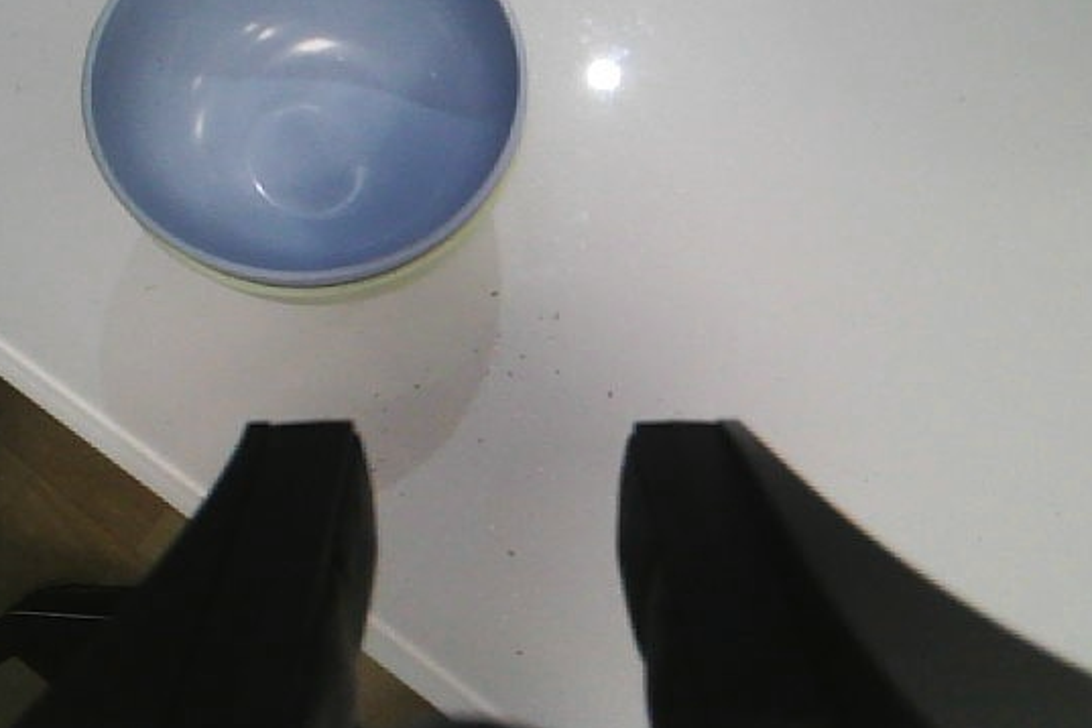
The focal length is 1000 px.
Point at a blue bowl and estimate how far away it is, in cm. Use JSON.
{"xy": [304, 70], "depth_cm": 36.7}
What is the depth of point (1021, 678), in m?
0.07
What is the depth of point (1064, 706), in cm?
6.8
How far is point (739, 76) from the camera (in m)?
0.39
